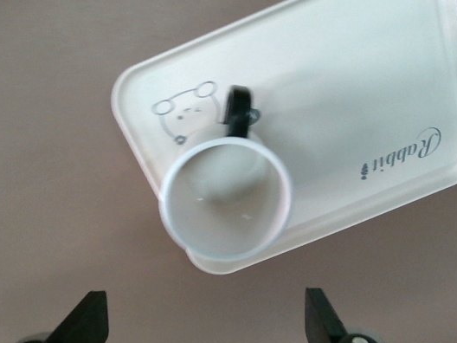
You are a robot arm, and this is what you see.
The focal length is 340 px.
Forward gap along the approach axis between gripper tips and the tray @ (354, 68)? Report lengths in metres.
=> approximately 0.150 m
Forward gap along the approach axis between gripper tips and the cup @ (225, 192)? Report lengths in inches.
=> approximately 6.4 in
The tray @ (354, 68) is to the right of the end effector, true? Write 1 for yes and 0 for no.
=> 1
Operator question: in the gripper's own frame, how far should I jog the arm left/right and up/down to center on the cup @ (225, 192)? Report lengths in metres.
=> right by 0.006 m, then up by 0.026 m
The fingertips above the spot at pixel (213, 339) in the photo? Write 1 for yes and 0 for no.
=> 1
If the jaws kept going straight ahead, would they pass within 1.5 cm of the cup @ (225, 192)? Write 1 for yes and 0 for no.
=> 0
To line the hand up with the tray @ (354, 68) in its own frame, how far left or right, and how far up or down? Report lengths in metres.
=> right by 0.123 m, then up by 0.141 m
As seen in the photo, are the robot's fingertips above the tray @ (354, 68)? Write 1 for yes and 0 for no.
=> 0
